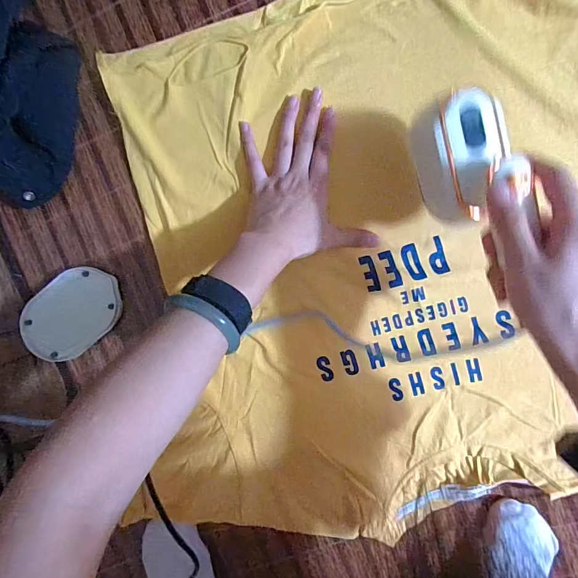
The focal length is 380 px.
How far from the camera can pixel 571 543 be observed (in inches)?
17.05

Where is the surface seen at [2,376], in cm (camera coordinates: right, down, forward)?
(-34.7, 10.6, 45.7)

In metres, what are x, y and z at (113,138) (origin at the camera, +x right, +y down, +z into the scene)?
(-0.201, -0.172, 0.432)

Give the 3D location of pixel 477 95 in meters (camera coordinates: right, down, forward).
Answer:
(0.155, -0.159, 0.311)

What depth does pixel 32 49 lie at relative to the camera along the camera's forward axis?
38.6cm

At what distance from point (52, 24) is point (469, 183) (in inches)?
18.80

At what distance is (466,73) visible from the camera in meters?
0.395

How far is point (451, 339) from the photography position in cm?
42.1

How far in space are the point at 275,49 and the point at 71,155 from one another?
261 mm

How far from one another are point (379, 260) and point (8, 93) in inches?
16.51

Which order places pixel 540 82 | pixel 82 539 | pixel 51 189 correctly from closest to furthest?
pixel 82 539 < pixel 540 82 < pixel 51 189

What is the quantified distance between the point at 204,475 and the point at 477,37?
577mm

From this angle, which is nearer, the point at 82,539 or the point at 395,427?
the point at 82,539

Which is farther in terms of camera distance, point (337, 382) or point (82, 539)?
point (337, 382)

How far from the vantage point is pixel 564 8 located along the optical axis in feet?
1.233

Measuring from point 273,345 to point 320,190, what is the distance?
7.24 inches

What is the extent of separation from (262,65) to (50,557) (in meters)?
0.447

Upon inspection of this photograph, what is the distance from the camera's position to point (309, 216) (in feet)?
1.243

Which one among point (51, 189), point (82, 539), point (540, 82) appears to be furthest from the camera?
point (51, 189)

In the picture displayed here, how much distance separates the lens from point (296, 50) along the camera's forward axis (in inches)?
16.02

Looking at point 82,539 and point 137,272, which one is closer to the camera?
point 82,539

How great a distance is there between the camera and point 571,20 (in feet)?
1.247

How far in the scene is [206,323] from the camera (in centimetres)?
28.9
